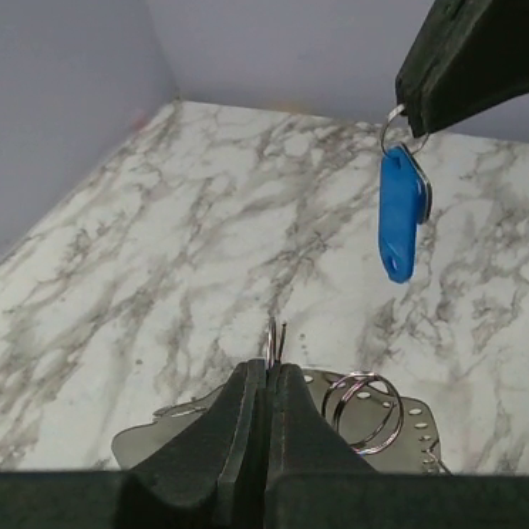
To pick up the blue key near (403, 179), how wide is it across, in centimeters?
Roughly 1.5 cm
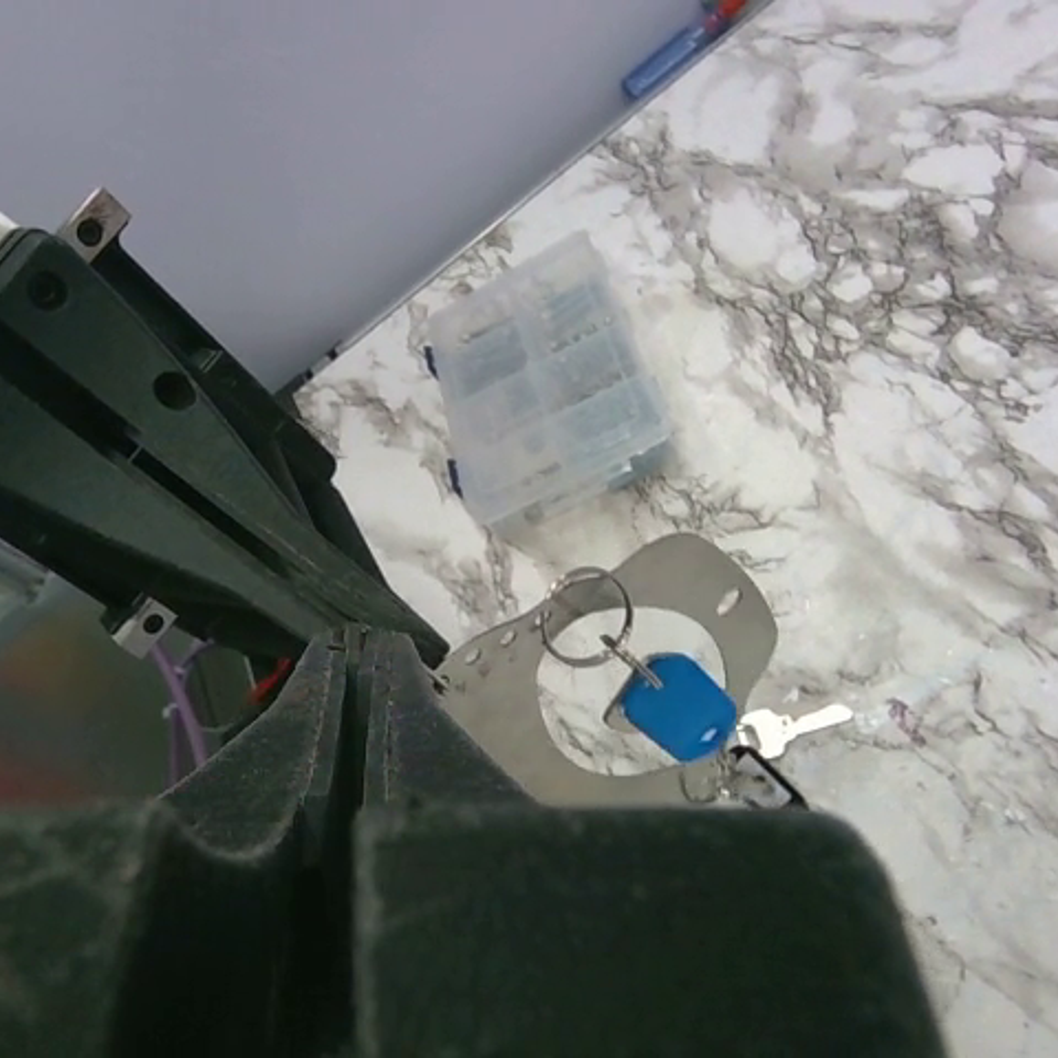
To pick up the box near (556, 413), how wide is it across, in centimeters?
Roughly 13.1 cm
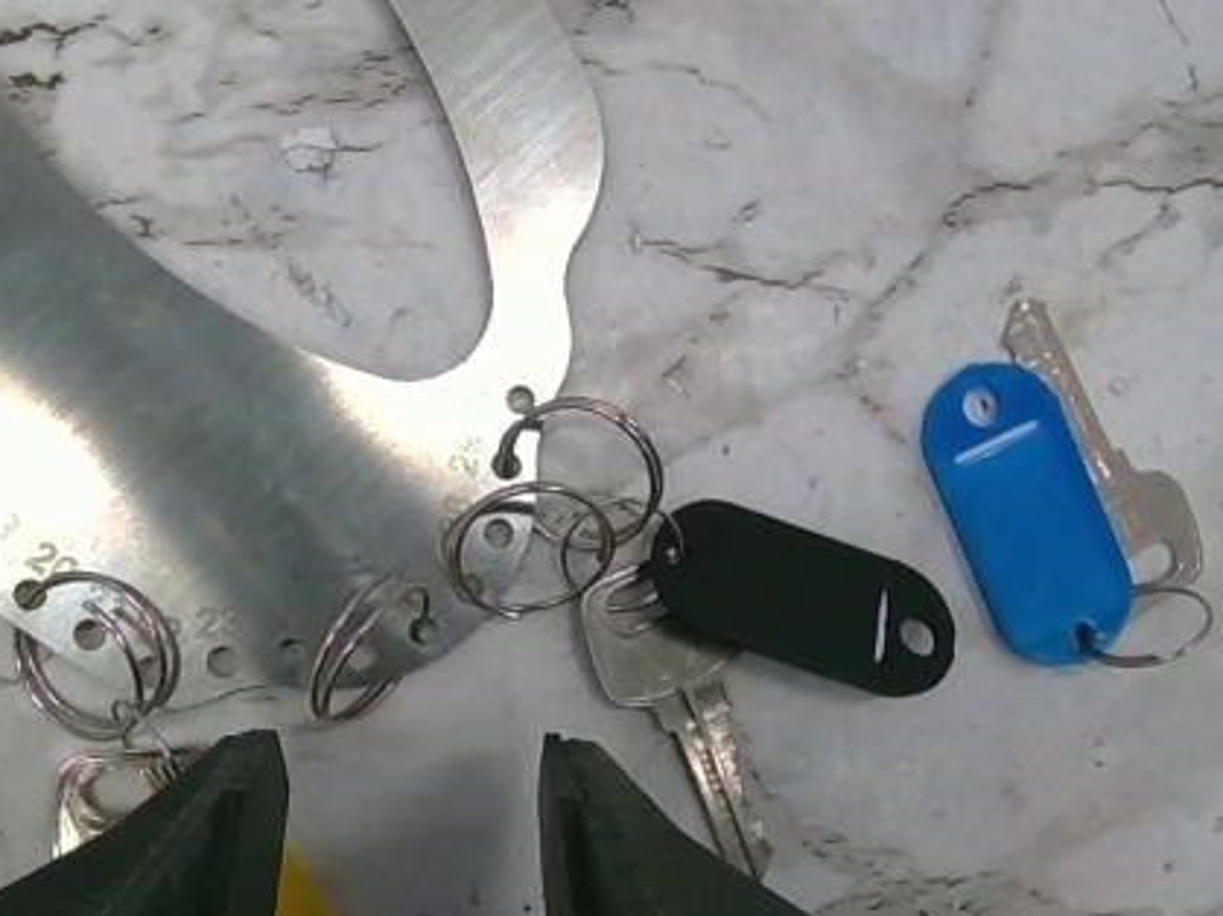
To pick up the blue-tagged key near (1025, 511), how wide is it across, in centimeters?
Roughly 2.3 cm
